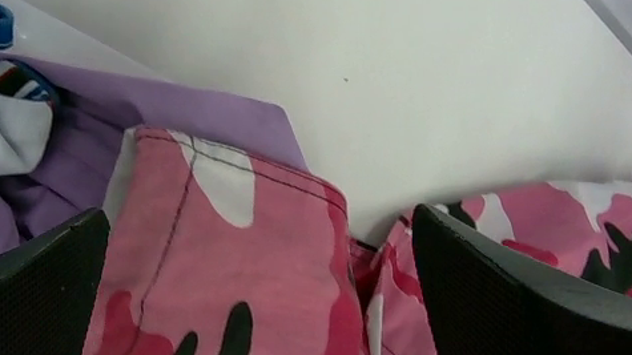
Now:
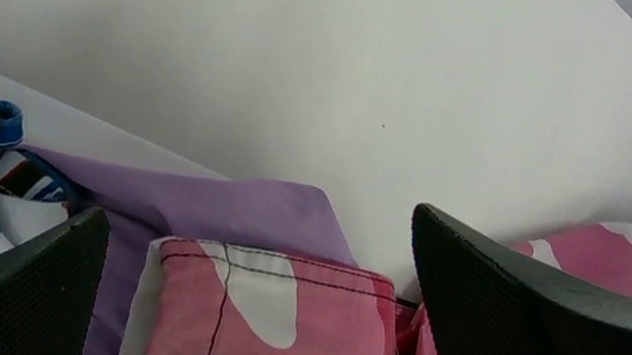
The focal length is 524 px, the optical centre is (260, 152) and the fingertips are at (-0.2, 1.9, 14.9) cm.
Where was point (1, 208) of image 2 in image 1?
out of view
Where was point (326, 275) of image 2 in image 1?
[282, 175]
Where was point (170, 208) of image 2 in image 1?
[144, 103]
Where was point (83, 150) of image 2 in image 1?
[65, 59]
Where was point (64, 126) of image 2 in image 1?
[50, 37]
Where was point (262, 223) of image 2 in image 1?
[225, 125]
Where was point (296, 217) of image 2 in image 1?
[256, 125]
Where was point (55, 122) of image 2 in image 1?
[42, 33]
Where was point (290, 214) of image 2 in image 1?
[252, 122]
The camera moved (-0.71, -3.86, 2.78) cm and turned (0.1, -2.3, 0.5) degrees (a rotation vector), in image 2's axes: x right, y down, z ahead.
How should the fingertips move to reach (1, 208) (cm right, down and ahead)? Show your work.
In image 1: out of view, so can't triangulate
Depth ≈ 18.4 cm
Right of the camera = (x - centre x) × depth / focal length = (1 - 260) × 18.4 / 524 = -9.1 cm
Down from the camera = (y - centre y) × depth / focal length = (208 - 152) × 18.4 / 524 = 2.0 cm
From the fingertips = (right, down, depth) - fingertips = (-9.1, 2.0, 18.4) - (-0.2, 1.9, 14.9) = (-8.9, 0.1, 3.5) cm
Between the fingers? no
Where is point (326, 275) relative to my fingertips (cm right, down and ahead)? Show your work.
In image 1: (282, 175)
Lens distortion: small
Without the rotation = (282, 175) rotated by (-0.1, 2.3, -0.5) degrees = (303, 176)
Disparity in y = 176 - 275 = -99 px
Pixels from centre = 176 - 152 = 24 px
Depth = (focal length × move down - pixels from centre × move ahead) / disparity = (524 × (-3.86) - 24 × 2.78) / (-99) = (-2022.64 - 66.72) / (-99) = -2089.36 / (-99) = 21.1 cm
Right of the camera = (x - centre x) × depth / focal length = (326 - 260) × 21.1 / 524 = 2.7 cm
Down from the camera = (y - centre y) × depth / focal length = (275 - 152) × 21.1 / 524 = 5.0 cm
From the fingertips = (right, down, depth) - fingertips = (2.7, 5.0, 21.1) - (-0.2, 1.9, 14.9) = (2.9, 3.1, 6.2) cm
Between the fingers? no
